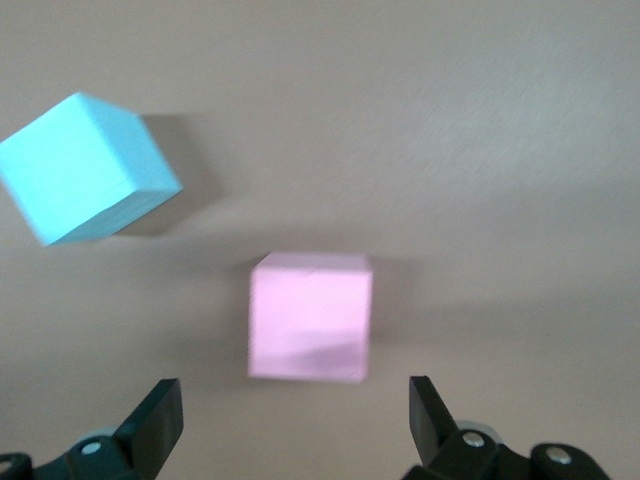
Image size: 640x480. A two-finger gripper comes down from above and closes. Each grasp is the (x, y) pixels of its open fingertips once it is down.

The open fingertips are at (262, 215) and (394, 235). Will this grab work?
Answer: No

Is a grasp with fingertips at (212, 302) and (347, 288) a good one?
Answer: No

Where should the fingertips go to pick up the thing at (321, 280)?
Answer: [[247, 305], [383, 313]]

